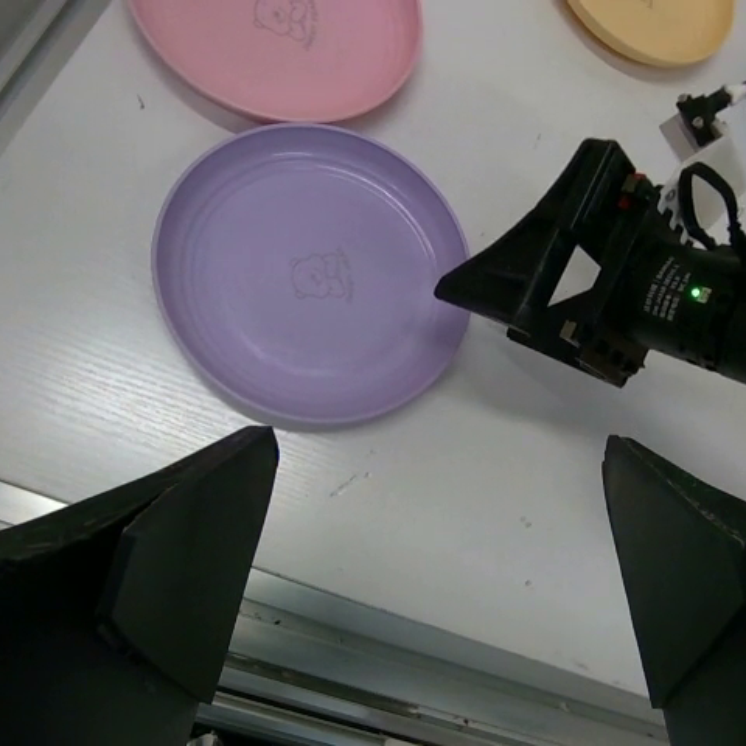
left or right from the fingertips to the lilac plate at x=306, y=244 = left
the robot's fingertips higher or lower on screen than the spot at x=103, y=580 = higher
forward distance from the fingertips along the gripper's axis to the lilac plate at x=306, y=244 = 23.9 cm
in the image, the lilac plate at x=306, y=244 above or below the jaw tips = above
